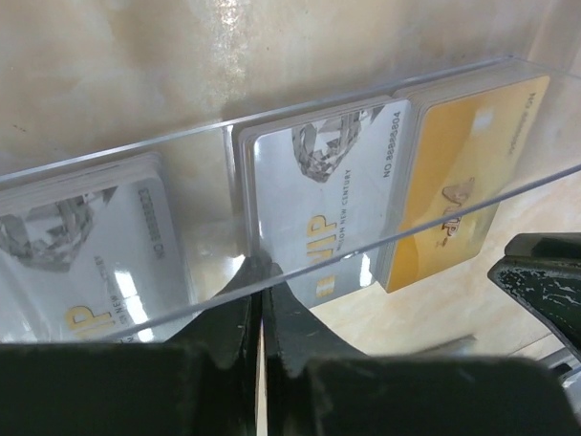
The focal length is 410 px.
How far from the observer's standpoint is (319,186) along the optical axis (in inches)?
5.32

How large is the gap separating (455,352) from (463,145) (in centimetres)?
22.0

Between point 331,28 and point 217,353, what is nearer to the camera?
point 217,353

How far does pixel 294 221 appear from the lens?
0.458ft

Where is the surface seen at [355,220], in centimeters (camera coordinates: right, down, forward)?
(2.3, 0.1, 15.2)

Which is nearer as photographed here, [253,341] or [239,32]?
[253,341]

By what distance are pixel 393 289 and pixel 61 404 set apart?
0.165 m

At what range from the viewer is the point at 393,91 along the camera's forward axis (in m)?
0.143

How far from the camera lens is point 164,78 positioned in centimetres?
10.6

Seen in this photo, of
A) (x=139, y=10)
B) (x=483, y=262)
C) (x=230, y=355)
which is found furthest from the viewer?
(x=483, y=262)

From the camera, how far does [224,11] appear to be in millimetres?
104

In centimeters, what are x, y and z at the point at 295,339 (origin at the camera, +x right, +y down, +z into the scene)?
(0.1, 2.3, 7.9)

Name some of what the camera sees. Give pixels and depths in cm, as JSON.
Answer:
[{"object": "credit cards", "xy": [326, 196], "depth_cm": 13.9}]

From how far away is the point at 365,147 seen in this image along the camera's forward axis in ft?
0.438

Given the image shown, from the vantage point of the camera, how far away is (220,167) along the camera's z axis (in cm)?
13.0

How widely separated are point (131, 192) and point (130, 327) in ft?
0.162

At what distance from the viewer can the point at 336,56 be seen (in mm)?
127

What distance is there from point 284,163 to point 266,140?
0.010m
